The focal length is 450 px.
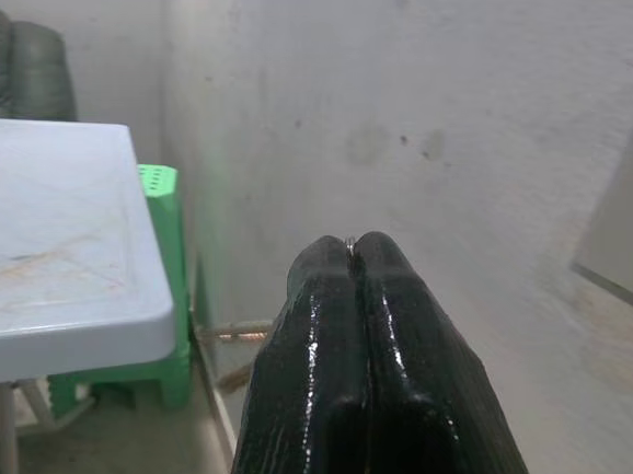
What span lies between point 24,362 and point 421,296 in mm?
362

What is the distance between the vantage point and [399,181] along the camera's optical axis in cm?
39.7

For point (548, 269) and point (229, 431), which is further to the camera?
point (229, 431)

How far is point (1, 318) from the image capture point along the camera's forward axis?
337 millimetres

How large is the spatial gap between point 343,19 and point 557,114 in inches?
11.34

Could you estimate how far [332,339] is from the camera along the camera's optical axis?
6.3 cm

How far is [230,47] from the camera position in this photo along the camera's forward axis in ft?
2.872

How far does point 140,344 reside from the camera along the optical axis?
367 millimetres

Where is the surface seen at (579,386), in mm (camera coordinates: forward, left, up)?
(255, -148, -84)

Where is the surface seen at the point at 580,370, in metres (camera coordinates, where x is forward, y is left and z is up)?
(0.253, -0.147, -0.074)

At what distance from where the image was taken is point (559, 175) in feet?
0.844

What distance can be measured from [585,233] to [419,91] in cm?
17.8

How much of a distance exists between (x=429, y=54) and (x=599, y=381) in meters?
0.253

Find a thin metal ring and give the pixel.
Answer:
(349, 239)

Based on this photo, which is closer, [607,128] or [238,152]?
[607,128]

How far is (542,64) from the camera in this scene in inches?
10.30

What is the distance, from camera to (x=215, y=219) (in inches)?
41.22

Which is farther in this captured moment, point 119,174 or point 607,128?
point 119,174
